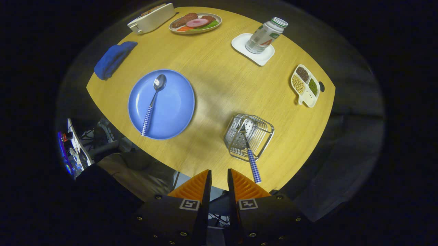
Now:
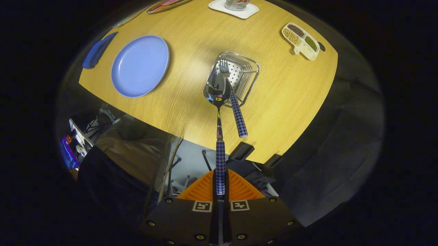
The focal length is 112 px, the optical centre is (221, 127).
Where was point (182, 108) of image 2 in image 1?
[198, 152]
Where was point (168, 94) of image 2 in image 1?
[187, 138]
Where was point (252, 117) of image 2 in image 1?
[257, 162]
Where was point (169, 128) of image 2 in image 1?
[181, 167]
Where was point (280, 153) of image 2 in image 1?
[278, 189]
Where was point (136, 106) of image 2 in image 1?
[151, 142]
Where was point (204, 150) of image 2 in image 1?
hidden
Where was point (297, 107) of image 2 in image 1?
[295, 151]
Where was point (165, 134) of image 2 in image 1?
[167, 167]
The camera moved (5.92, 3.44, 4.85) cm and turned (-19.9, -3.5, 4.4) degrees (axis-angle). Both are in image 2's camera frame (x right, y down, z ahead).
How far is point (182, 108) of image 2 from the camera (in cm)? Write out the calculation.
Match in image 1: (198, 152)
Lens distortion: too large to triangulate
Depth ≈ 28.7 cm
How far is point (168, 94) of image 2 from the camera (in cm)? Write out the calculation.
Match in image 1: (187, 138)
Lens distortion: too large to triangulate
Depth ≈ 26.2 cm
